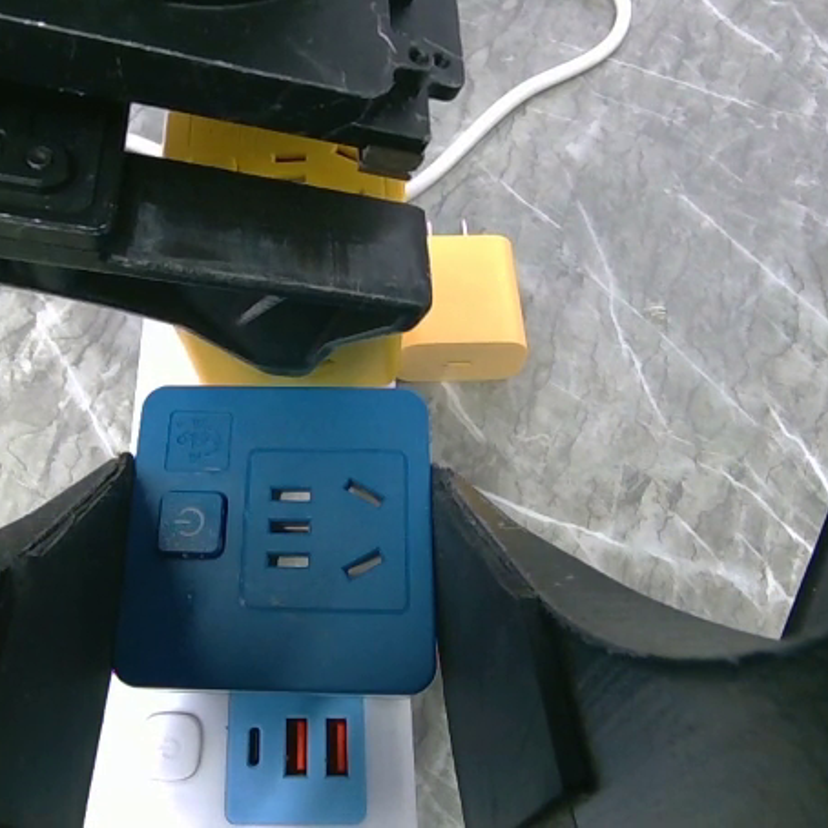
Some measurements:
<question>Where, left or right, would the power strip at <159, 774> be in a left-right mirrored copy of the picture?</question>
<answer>right</answer>
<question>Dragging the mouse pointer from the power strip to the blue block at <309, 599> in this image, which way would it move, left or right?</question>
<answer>right</answer>
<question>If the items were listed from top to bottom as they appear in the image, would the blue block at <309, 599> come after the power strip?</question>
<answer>no</answer>
